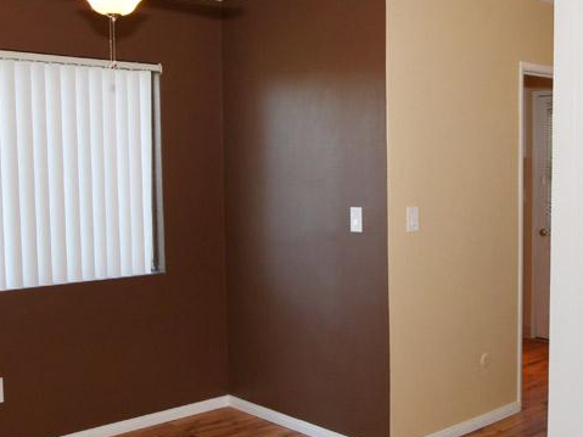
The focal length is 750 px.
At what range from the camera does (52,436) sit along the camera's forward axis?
4.24 m

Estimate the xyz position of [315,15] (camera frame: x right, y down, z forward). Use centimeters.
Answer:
(14, -108, 404)

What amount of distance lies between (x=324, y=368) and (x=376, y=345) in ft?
1.51

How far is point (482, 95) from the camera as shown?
4.05 m

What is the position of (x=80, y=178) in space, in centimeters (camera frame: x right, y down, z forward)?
(-111, -22, 435)

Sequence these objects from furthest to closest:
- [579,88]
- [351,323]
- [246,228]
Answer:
[246,228]
[351,323]
[579,88]

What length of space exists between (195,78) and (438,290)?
6.38ft

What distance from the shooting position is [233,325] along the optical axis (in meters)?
4.79

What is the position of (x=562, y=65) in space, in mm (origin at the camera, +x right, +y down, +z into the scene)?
(1086, -617, 2883)

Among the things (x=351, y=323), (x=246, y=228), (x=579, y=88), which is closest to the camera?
(x=579, y=88)

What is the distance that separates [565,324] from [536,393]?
198 cm

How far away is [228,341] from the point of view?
4.85 metres

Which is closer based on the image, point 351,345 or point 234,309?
point 351,345

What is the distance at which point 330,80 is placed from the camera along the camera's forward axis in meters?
3.97

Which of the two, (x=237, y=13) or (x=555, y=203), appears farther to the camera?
(x=237, y=13)

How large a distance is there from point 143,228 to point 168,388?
0.96 metres

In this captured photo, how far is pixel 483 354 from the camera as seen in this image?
4.17 meters

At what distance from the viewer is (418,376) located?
3862 mm

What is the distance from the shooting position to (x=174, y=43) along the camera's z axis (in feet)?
15.0

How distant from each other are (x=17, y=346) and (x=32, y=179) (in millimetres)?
857

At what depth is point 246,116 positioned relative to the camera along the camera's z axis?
4.59 meters

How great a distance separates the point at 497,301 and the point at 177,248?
1.91 meters
